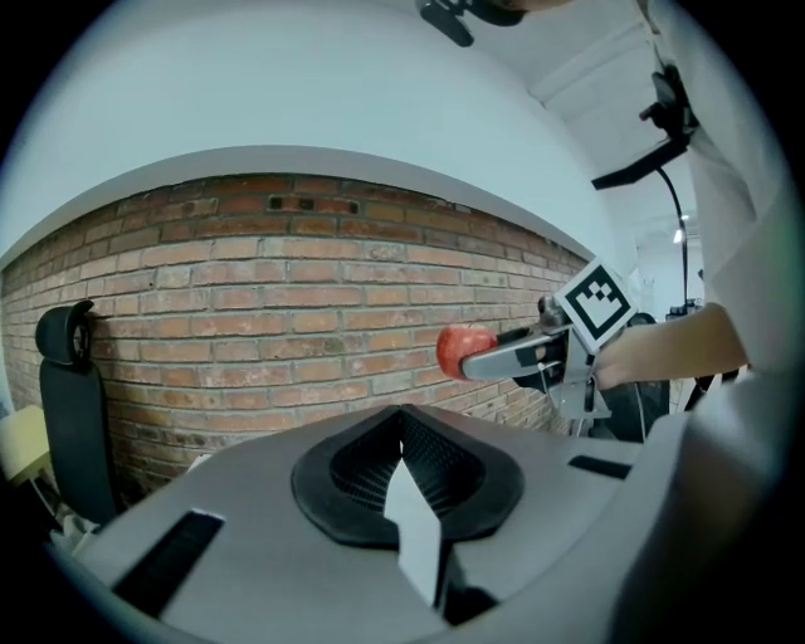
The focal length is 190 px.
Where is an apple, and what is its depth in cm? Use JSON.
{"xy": [462, 351], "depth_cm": 20.6}
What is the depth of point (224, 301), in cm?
33.4
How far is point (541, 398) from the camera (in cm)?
80.8
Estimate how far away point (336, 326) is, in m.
0.44
